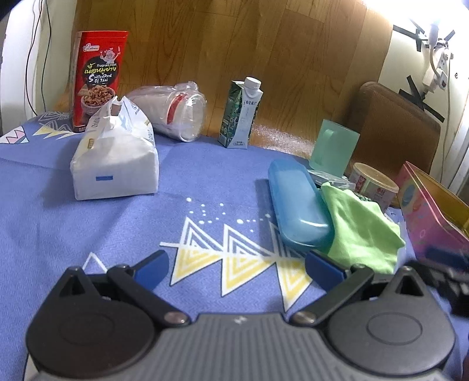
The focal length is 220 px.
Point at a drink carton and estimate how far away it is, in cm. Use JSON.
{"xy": [241, 114], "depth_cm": 35.3}
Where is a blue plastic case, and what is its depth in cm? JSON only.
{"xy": [298, 205], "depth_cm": 20.4}
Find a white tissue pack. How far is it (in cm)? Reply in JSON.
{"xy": [114, 163], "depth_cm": 16.9}
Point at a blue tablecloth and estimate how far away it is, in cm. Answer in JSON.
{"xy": [87, 229], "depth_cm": 14.7}
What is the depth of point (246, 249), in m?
0.183
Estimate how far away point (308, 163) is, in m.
0.411
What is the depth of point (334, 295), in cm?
7.0
